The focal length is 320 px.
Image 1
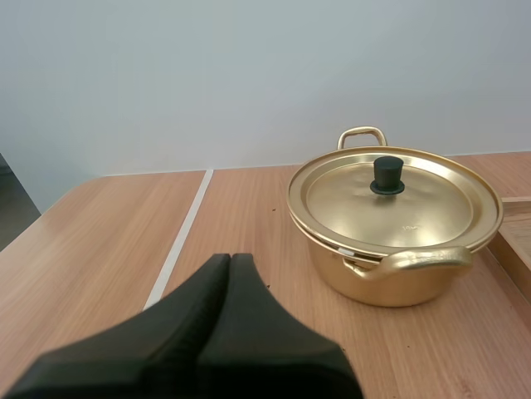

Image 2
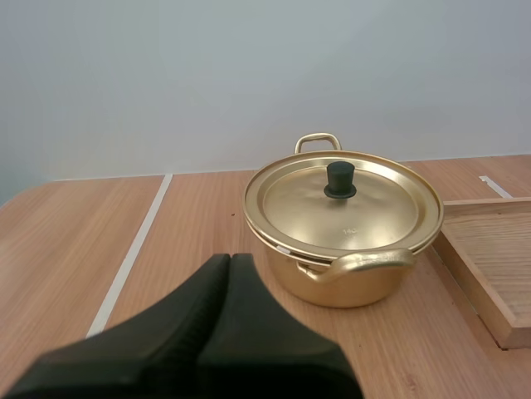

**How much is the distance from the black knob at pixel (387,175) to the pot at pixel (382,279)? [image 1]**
8.8cm.

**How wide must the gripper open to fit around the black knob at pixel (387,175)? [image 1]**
2.1cm.

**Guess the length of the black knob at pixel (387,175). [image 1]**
3.3cm.

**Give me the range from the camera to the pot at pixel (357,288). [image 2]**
24.6cm.

